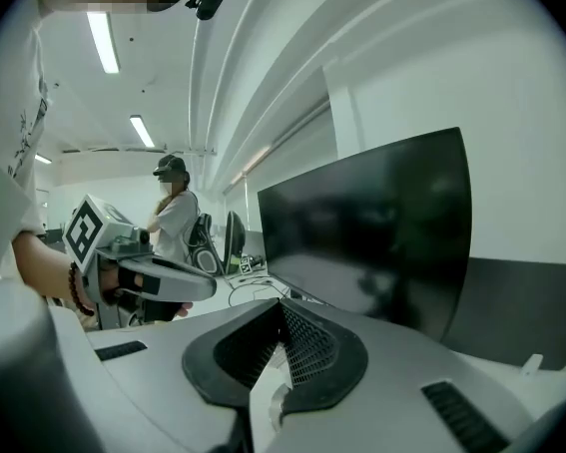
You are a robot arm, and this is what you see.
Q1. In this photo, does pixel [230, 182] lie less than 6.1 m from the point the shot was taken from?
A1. yes

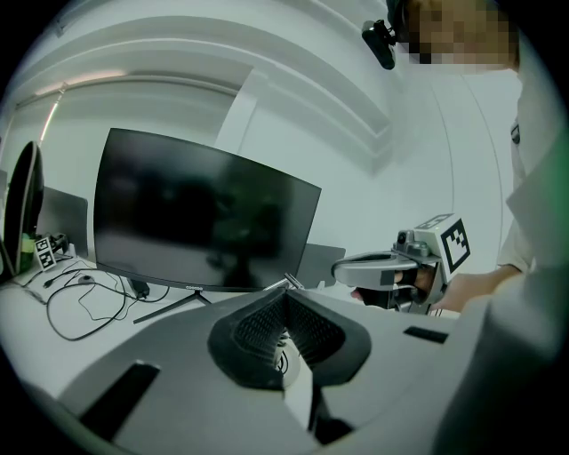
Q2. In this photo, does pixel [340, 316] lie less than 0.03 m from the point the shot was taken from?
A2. no

